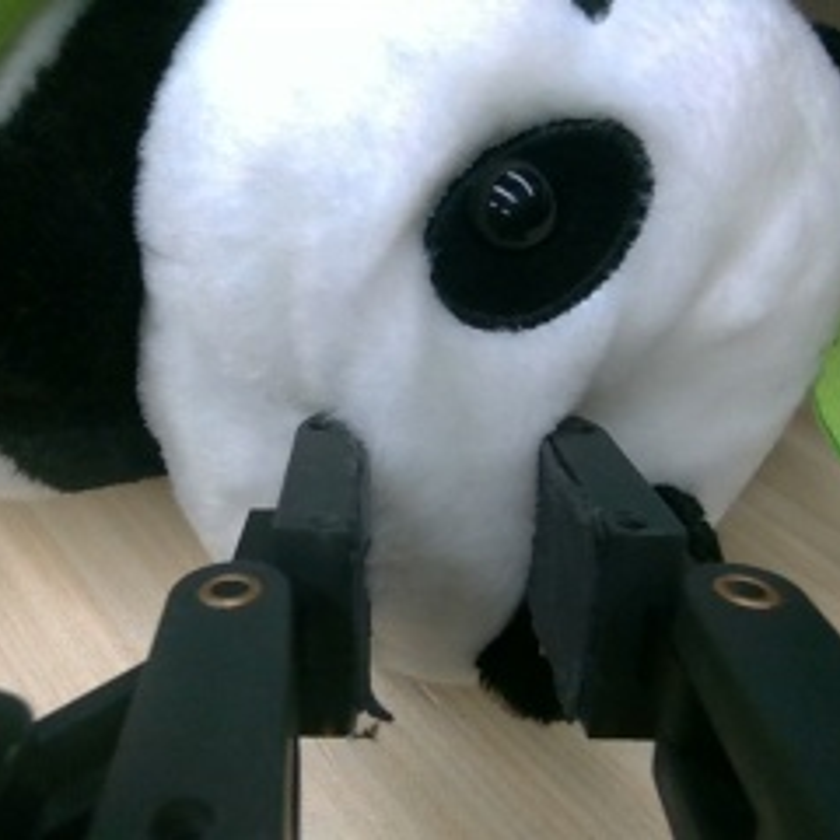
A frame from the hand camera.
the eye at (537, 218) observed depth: 100 mm
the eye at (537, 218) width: 35 mm
